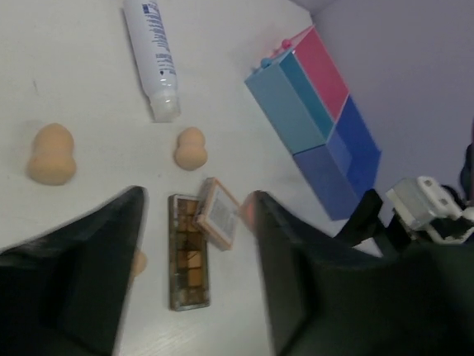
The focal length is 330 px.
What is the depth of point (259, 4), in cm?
68.9
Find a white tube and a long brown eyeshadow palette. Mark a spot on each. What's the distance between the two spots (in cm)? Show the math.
White tube: pixel (140, 8), depth: about 38.9 cm
Long brown eyeshadow palette: pixel (188, 253), depth: about 38.1 cm
Offset in the image plane: about 29.8 cm
Depth offset = 38.9 - 38.1 = 0.8 cm
Total distance = sqrt(offset in the image plane^2 + depth offset^2) = sqrt(29.8^2 + 0.8^2) = 29.8 cm
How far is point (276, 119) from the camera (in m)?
0.578
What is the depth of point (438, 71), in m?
0.714
